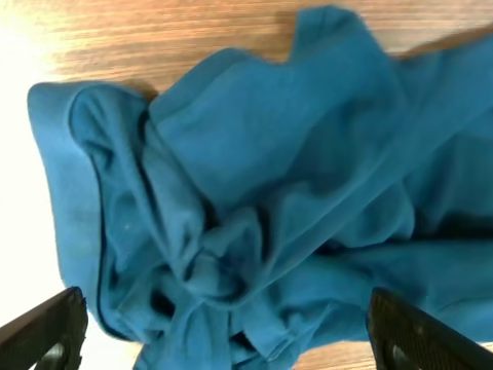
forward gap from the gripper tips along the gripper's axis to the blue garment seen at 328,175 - 4.4 in
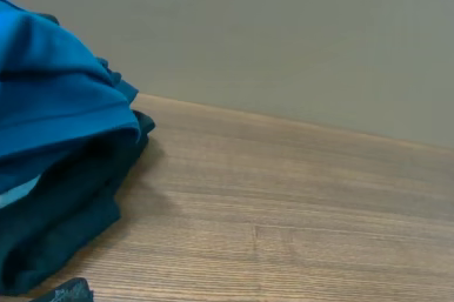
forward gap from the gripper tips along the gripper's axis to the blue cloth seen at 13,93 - 6.7 in
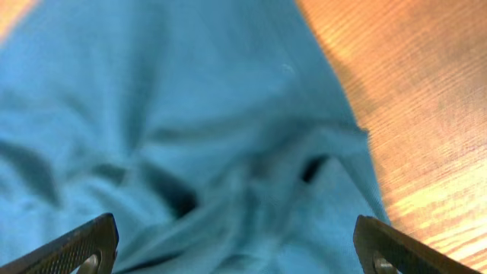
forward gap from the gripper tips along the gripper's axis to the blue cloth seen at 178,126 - 4.0 in
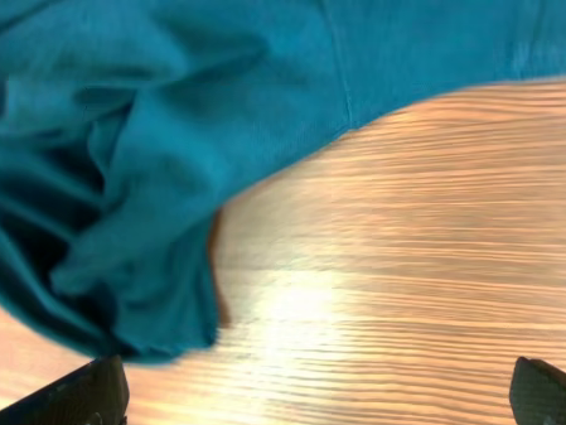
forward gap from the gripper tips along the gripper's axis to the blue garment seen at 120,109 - 8.1 in
